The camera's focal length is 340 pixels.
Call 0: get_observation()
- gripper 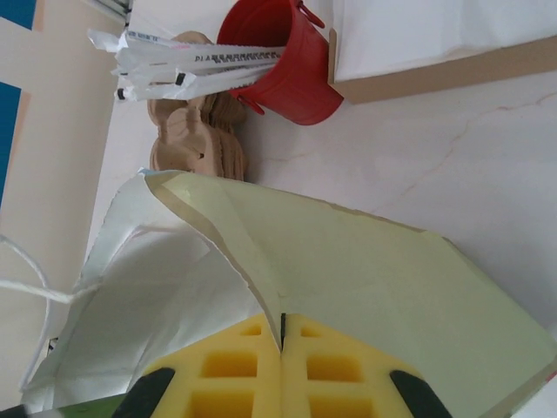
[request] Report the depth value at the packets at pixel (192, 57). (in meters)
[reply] 0.277
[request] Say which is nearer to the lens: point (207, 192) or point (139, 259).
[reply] point (207, 192)
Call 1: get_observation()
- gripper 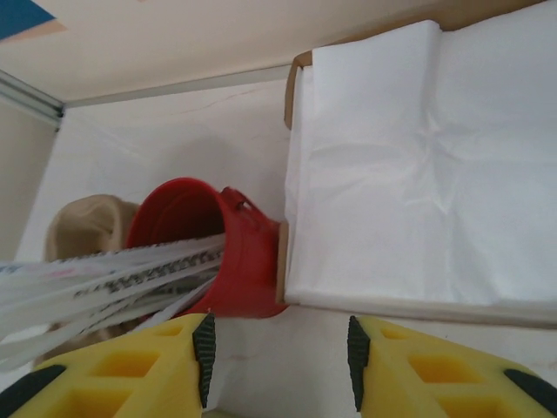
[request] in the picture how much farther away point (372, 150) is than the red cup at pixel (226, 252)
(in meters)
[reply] 0.046
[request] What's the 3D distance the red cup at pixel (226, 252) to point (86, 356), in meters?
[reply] 0.134
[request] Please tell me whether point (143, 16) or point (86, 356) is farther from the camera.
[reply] point (143, 16)
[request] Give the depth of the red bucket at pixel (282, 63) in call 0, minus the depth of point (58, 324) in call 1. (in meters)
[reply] 0.105
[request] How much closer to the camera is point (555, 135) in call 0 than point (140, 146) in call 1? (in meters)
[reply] 0.198
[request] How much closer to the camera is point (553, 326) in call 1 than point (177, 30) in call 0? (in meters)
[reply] 0.402
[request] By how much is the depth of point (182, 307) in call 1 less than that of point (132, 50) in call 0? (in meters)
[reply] 0.046
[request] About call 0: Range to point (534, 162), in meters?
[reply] 0.270
